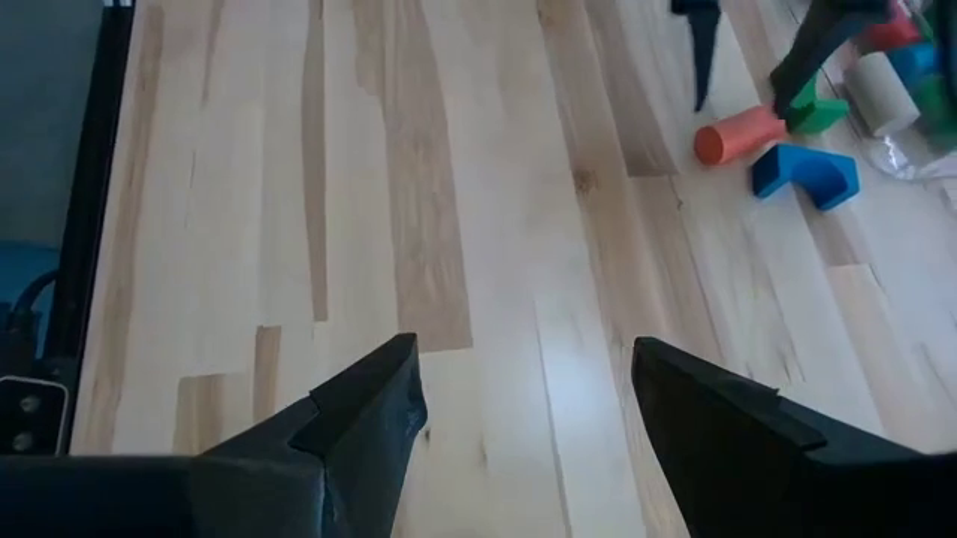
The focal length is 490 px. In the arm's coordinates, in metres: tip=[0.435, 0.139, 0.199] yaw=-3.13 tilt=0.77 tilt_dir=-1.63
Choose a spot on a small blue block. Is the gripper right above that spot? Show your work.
Small blue block: at (823, 171)
Where the gripper would land: (482, 434)
Offset right in the picture ~ 0.250 m
Offset up in the picture ~ 0.183 m
Picture right, in the arm's axes = (cos(yaw), sin(yaw)) = (cos(-3.13), sin(-3.13)) = (-1.000, -0.012)
Picture up, in the arm's axes = (-sin(yaw), cos(yaw)) = (0.012, -1.000)
Move = offset right * picture right + offset up * picture up = 0.250 * (-1.000, -0.012) + 0.183 * (0.012, -1.000) = (-0.248, -0.186) m
New position = tip + move = (0.435, 0.139) + (-0.248, -0.186) = (0.187, -0.047) m
Length of the move = sqrt((-0.248)**2 + (-0.186)**2) = 0.310 m
Lined up (within 0.02 m)? 0.310 >= 0.02, so no
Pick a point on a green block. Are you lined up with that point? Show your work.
Green block: at (809, 120)
Where the gripper would land: (482, 434)
Offset right in the picture ~ 0.258 m
Offset up in the picture ~ 0.235 m
Picture right, in the arm's axes = (cos(yaw), sin(yaw)) = (cos(-3.13), sin(-3.13)) = (-1.000, -0.012)
Picture up, in the arm's axes = (-sin(yaw), cos(yaw)) = (0.012, -1.000)
Move = offset right * picture right + offset up * picture up = 0.258 * (-1.000, -0.012) + 0.235 * (0.012, -1.000) = (-0.255, -0.238) m
New position = tip + move = (0.435, 0.139) + (-0.255, -0.238) = (0.180, -0.099) m
Length of the move = sqrt((-0.255)**2 + (-0.238)**2) = 0.349 m
Lined up (within 0.02 m)? 0.349 >= 0.02, so no
